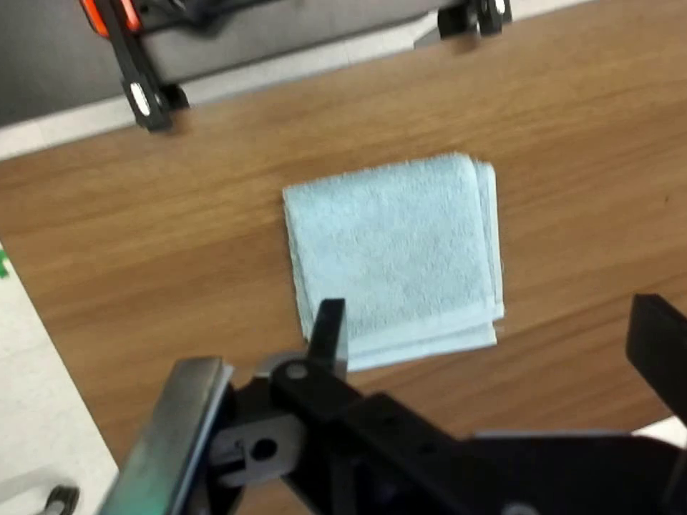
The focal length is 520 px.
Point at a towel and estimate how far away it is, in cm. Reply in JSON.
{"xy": [398, 251], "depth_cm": 46.1}
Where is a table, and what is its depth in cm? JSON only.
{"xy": [606, 178], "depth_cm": 48.8}
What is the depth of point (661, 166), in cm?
49.6
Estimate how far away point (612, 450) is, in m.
0.092
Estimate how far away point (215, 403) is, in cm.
10.1
